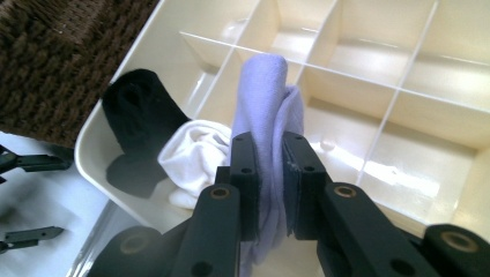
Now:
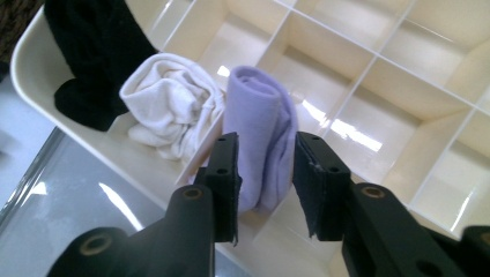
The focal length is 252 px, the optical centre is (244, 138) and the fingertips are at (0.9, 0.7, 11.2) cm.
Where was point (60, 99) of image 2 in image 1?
[111, 172]
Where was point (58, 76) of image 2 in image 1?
[111, 155]
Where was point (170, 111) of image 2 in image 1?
[204, 172]
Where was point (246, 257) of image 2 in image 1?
out of view
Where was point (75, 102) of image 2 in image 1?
[123, 173]
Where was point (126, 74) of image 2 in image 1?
[163, 142]
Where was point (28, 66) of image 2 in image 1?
[89, 149]
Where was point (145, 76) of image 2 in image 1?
[179, 142]
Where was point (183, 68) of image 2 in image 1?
[213, 131]
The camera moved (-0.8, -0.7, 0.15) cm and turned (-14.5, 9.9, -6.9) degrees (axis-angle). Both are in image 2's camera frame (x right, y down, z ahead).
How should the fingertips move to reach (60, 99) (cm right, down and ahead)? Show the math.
In image 1: (111, 172)
Lens distortion: small, but the shift is too small to rely on once the turn is undone
Depth by eye ≈ 14.8 cm
Right of the camera = (x − centre x) × depth / focal length = (60 − 244) × 14.8 / 252 = -10.8 cm
Down from the camera = (y − centre y) × depth / focal length = (99 − 138) × 14.8 / 252 = -2.3 cm
Offset = (right, down, depth) − fingertips = (-10.8, -2.3, 14.8) − (0.9, 0.7, 11.2) = (-11.7, -3.0, 3.6) cm
If I closed now, would that point be between the fingertips? no
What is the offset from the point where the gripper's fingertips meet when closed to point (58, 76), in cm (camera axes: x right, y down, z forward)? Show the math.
In image 1: (111, 155)
Lens distortion: small, but the shift is too small to rely on once the turn is undone
Depth by eye ≈ 16.5 cm
Right of the camera = (x − centre x) × depth / focal length = (58 − 244) × 16.5 / 252 = -12.2 cm
Down from the camera = (y − centre y) × depth / focal length = (76 − 138) × 16.5 / 252 = -4.1 cm
Offset = (right, down, depth) − fingertips = (-12.2, -4.1, 16.5) − (0.9, 0.7, 11.2) = (-13.1, -4.8, 5.3) cm
If I closed now, would that point be between the fingertips? no
